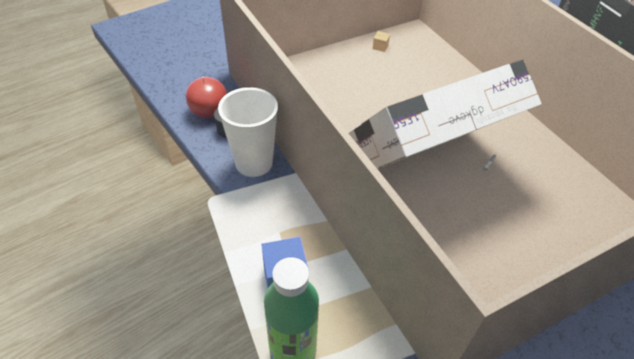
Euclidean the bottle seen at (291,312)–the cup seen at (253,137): 10.7 inches
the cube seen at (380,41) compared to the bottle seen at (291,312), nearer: The bottle
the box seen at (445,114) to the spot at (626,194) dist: 12.6 inches
